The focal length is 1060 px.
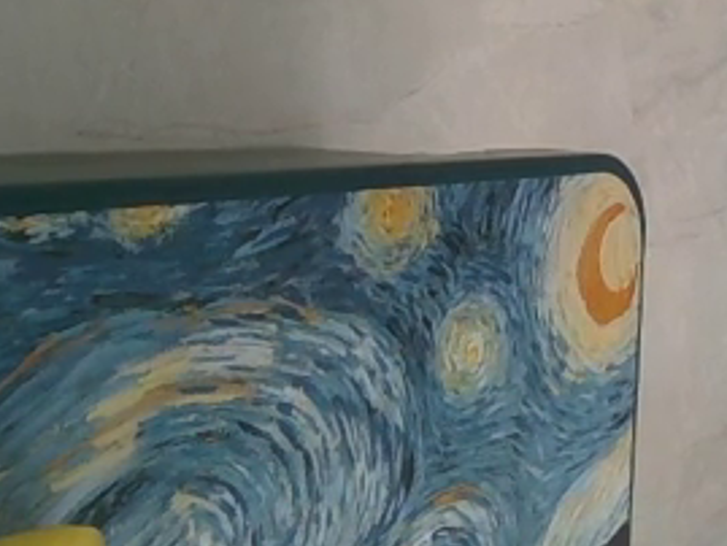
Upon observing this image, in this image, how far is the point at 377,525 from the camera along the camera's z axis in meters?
0.14

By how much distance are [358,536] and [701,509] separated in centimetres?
28.9

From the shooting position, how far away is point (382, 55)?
23.6 cm

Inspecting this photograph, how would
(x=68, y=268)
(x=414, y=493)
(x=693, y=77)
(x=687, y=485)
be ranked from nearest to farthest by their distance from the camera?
(x=68, y=268), (x=414, y=493), (x=693, y=77), (x=687, y=485)

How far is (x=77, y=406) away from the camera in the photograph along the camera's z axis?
0.10m

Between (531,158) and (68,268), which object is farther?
(531,158)

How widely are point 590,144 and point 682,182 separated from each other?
62mm

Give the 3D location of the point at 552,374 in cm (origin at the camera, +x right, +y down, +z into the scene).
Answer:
(2.9, 1.5, 16.3)

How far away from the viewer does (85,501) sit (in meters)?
0.11

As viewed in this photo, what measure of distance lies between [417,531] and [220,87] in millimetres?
99

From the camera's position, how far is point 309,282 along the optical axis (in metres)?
0.12

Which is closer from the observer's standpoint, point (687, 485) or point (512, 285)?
point (512, 285)

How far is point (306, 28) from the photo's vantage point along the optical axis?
21.9 cm

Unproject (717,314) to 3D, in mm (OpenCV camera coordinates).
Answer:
(131, 16, 382)

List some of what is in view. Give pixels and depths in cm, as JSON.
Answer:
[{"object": "painted lid", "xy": [309, 423], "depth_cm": 12.6}]

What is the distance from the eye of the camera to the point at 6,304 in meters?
0.10

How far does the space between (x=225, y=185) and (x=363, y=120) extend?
12.5 cm

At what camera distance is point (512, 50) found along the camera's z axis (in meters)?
0.27
